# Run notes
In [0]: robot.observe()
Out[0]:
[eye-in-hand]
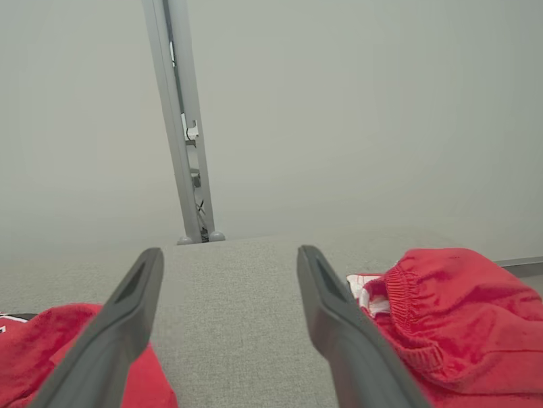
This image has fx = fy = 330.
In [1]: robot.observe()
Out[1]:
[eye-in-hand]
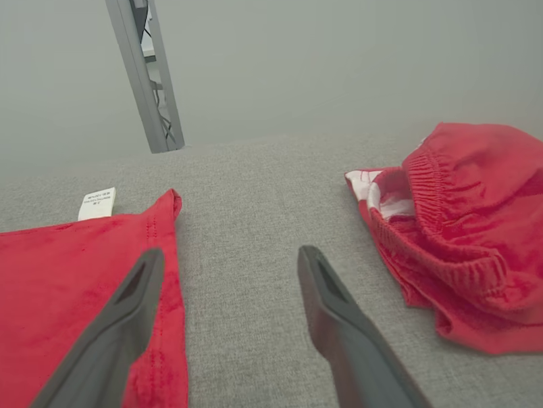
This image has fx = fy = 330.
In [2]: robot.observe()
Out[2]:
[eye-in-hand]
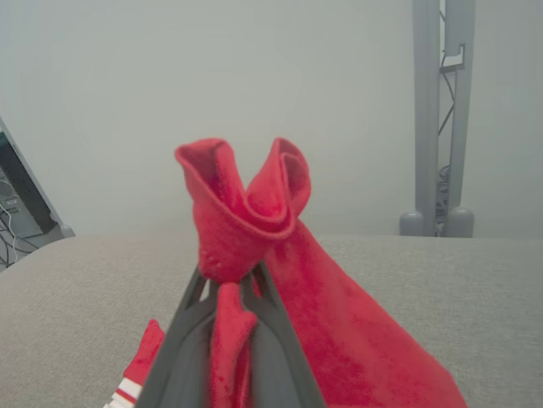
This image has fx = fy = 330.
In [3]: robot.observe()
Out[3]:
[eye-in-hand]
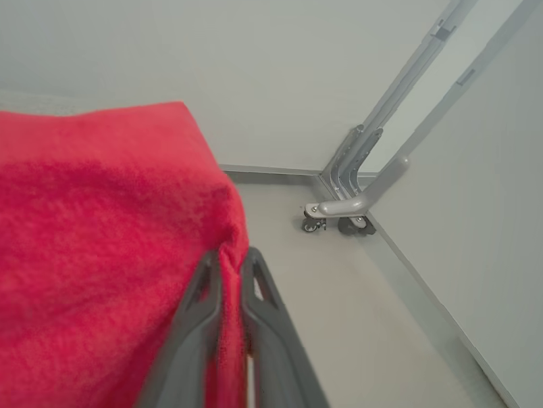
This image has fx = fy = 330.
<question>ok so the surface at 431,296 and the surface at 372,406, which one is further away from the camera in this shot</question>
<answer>the surface at 431,296</answer>
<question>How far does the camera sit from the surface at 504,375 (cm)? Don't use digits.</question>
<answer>sixty-two centimetres</answer>
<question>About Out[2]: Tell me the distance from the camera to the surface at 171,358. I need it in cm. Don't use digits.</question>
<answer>six centimetres</answer>
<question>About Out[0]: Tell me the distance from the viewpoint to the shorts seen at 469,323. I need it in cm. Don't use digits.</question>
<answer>twenty-seven centimetres</answer>
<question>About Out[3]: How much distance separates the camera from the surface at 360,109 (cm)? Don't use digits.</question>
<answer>eighty-six centimetres</answer>
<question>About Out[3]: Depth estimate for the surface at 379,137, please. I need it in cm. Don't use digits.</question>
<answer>ninety-five centimetres</answer>
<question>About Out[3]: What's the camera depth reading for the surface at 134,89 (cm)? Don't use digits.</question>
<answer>fifty-seven centimetres</answer>
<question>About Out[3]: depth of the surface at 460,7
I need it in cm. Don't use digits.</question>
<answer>seventy-four centimetres</answer>
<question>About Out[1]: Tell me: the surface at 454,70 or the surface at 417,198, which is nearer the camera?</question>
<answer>the surface at 417,198</answer>
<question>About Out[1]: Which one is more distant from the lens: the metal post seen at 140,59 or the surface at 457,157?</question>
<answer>the metal post seen at 140,59</answer>
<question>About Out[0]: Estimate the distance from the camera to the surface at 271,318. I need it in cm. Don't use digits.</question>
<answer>thirty-two centimetres</answer>
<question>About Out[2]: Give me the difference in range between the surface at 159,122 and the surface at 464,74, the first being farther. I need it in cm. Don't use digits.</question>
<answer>eighteen centimetres</answer>
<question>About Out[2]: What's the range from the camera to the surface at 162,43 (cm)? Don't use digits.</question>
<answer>sixty-two centimetres</answer>
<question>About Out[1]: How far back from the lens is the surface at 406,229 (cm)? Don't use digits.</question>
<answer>twenty-one centimetres</answer>
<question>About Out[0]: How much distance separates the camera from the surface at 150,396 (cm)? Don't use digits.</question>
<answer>twenty centimetres</answer>
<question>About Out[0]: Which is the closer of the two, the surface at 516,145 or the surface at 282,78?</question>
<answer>the surface at 282,78</answer>
